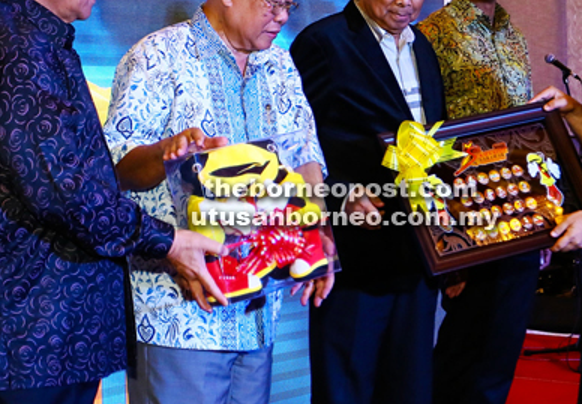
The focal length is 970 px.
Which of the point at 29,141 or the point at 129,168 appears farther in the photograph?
the point at 129,168

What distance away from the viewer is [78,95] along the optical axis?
1732 millimetres

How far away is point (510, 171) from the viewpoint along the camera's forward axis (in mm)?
2425

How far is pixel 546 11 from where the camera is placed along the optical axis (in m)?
7.33

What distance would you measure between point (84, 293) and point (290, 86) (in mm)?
774

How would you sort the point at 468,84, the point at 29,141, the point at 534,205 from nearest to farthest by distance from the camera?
1. the point at 29,141
2. the point at 534,205
3. the point at 468,84

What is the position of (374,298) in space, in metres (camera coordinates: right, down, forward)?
(0.22, 0.26, 2.58)

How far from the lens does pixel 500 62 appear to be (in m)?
3.25

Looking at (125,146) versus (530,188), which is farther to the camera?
(530,188)

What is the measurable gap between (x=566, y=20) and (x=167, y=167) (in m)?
6.15

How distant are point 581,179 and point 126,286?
1184 millimetres

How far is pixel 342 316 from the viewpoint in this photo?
2580 mm

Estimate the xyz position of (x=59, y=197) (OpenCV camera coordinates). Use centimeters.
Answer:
(-39, -1, 164)

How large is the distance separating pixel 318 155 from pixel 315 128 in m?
0.35

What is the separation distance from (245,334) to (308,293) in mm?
203

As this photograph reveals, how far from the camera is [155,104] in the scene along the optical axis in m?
2.00

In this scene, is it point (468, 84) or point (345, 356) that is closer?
point (345, 356)

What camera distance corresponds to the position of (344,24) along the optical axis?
2.62 metres

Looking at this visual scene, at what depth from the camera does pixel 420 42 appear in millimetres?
2762

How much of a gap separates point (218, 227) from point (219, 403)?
0.42 m

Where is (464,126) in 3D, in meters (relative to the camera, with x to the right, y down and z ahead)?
(0.43, -0.19, 2.40)

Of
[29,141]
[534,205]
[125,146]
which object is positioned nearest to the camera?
[29,141]

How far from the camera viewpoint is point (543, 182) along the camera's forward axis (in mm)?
2409
